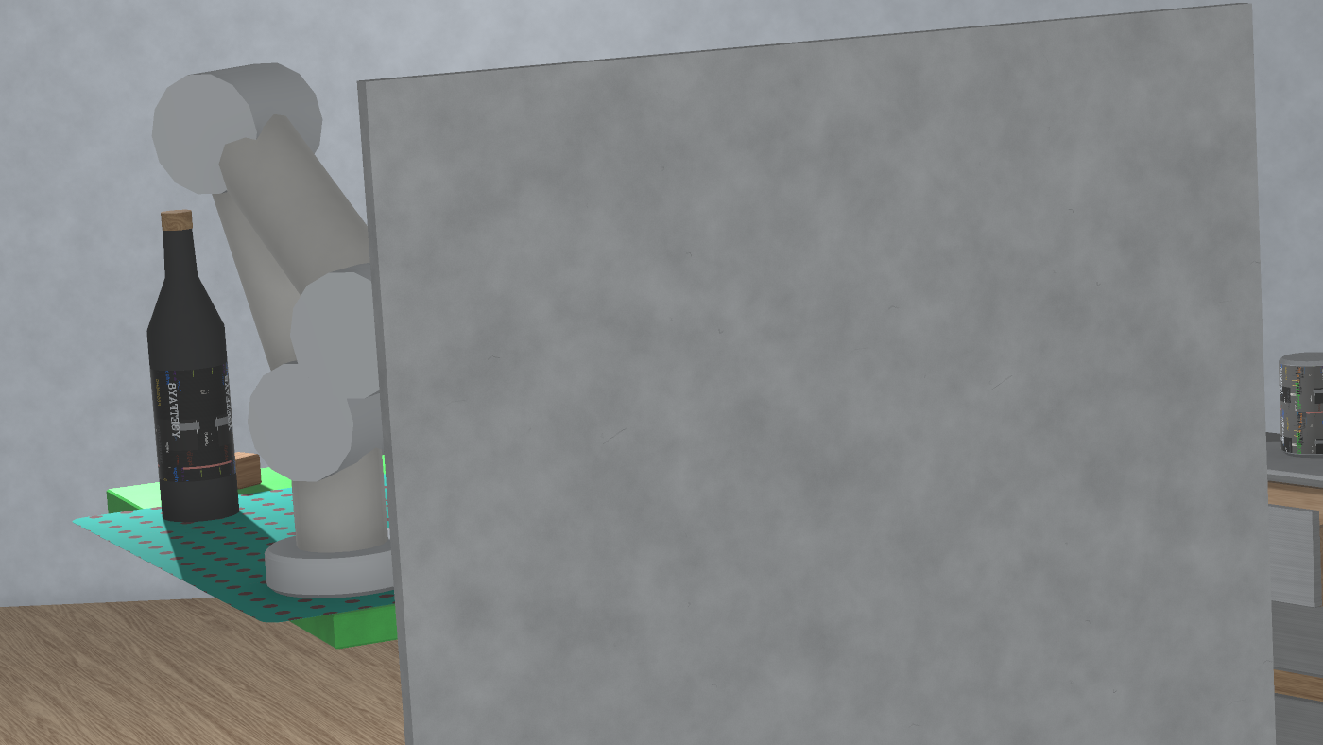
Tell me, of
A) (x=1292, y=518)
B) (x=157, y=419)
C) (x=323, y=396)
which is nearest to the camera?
(x=323, y=396)

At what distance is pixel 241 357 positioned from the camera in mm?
6035

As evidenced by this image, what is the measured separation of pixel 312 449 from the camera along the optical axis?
9.660 ft

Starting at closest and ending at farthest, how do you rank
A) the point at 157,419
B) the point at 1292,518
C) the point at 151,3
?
the point at 157,419 < the point at 1292,518 < the point at 151,3

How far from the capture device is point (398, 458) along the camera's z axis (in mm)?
2669

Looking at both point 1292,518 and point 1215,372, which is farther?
point 1292,518

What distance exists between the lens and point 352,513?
2.97 meters

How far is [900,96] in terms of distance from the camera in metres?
2.81

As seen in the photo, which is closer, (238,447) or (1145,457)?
(1145,457)

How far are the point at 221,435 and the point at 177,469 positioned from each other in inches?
2.14

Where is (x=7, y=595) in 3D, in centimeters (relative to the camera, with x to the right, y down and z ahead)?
(-117.7, 40.0, 613.3)

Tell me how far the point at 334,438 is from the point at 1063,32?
28.00 inches

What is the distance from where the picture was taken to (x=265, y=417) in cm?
295.8

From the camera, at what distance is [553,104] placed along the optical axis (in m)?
2.69

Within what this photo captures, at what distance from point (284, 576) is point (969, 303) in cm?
64.0

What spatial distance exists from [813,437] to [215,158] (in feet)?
1.88

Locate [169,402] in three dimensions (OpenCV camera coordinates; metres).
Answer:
(-0.479, 0.029, 3.319)

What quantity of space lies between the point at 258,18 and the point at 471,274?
3.35 m

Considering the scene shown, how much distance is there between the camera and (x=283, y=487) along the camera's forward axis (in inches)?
137.40

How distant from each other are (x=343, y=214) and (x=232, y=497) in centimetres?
58.5

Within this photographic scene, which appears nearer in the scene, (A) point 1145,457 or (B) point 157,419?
(A) point 1145,457

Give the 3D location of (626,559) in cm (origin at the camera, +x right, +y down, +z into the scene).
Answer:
(-2.9, 15.1, 276.1)

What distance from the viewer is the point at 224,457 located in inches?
131.51
